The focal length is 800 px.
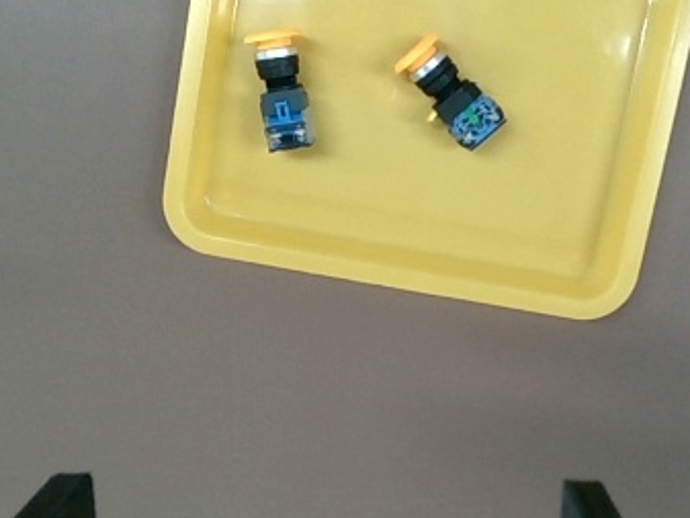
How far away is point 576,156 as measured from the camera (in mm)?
558

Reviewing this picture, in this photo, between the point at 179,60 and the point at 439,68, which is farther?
the point at 179,60

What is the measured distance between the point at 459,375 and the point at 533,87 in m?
0.218

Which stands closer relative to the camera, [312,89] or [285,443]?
[312,89]

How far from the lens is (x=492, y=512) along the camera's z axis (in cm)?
61.2

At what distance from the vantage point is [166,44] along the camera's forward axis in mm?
557

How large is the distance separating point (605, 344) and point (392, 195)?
0.193m

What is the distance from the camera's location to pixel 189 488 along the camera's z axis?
24.48 inches

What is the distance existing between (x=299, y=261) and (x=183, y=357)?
122 mm

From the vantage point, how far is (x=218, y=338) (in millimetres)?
597

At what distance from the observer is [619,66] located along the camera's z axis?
542 mm

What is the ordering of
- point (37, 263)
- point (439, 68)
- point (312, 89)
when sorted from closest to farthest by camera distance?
point (439, 68) < point (312, 89) < point (37, 263)

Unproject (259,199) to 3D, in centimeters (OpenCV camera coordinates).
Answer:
(-6.1, -4.4, 57.7)

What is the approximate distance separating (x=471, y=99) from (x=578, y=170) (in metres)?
0.100

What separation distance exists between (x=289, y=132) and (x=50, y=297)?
223 millimetres

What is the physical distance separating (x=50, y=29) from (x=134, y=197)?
5.17 inches

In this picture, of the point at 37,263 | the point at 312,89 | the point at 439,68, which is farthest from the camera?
the point at 37,263

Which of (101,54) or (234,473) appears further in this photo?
(234,473)

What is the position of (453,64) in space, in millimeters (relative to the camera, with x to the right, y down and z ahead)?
(74, -132, 528)

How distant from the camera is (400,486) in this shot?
0.612 meters

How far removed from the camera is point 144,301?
595 millimetres

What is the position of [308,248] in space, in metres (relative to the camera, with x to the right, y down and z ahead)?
(-0.025, -0.008, 0.560)

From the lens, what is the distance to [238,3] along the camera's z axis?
1.796 feet
